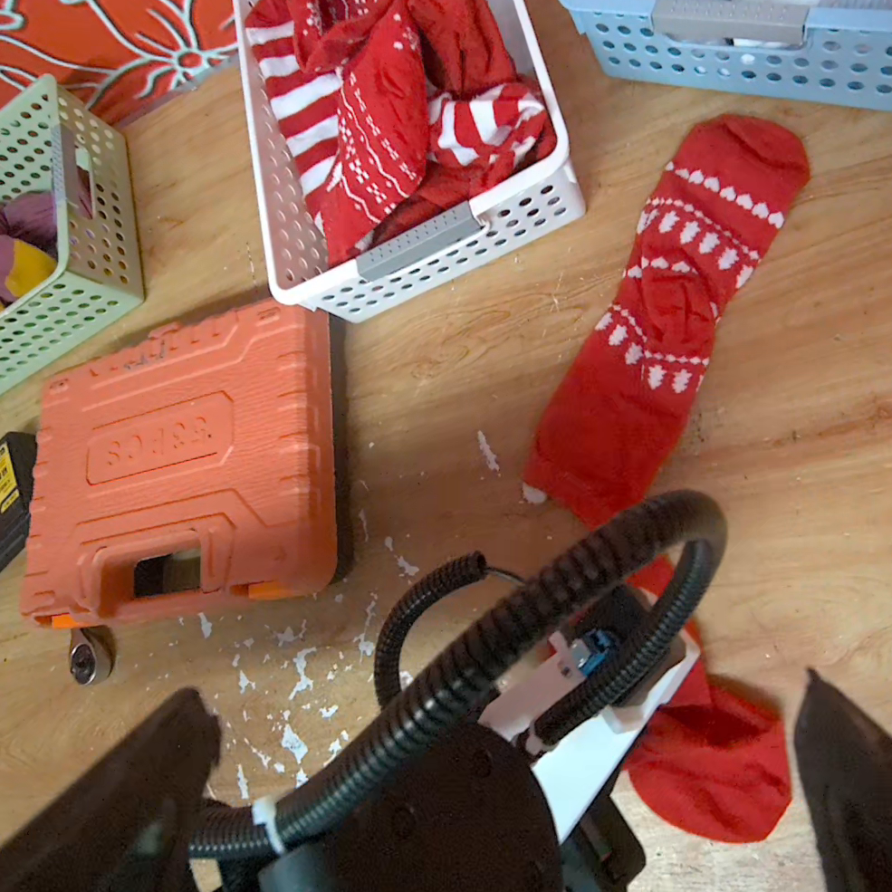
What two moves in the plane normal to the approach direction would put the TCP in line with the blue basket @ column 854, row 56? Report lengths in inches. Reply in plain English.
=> Shift 7.2in to the right and 3.3in up.
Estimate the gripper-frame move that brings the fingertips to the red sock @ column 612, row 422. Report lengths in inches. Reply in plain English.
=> The gripper should go 2.4in to the right, 4.0in down and 10.1in forward.
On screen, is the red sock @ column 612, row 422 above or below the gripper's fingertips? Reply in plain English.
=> The red sock @ column 612, row 422 appears above the gripper's fingertips in the image.
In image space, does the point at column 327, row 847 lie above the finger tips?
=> No.
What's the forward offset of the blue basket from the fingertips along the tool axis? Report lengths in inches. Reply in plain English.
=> Roughly 11.8in.
